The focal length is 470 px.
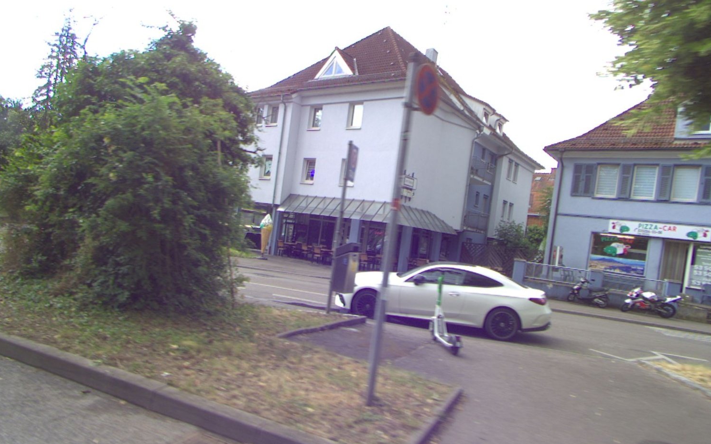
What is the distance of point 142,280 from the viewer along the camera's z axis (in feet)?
18.7

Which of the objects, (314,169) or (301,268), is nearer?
(301,268)

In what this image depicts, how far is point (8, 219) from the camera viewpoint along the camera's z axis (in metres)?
6.86

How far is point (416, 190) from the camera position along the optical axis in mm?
24205

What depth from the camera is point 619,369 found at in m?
7.80

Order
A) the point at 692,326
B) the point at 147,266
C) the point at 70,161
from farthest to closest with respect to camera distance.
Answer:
1. the point at 692,326
2. the point at 147,266
3. the point at 70,161

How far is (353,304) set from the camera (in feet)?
34.5

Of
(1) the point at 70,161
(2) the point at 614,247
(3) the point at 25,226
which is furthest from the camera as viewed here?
(2) the point at 614,247

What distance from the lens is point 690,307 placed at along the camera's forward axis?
19.2 m

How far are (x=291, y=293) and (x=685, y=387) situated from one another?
29.0 ft

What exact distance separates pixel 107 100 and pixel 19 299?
8.92 feet

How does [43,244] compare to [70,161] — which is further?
[43,244]

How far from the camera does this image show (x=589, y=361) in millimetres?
8406

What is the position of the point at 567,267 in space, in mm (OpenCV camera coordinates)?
(10895, 2281, 24424)

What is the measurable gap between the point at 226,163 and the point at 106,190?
2096 mm

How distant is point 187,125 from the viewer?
589 cm

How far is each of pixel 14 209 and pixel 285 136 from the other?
19754 millimetres

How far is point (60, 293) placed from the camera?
6086 millimetres

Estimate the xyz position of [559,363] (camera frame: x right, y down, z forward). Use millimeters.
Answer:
(3210, 2153, 7424)

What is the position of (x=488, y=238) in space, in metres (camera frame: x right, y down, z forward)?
(9.16, 1.16, 32.94)

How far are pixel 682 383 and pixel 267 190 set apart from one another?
73.3 ft

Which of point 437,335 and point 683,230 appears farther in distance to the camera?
point 683,230

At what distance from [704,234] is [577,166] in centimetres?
621
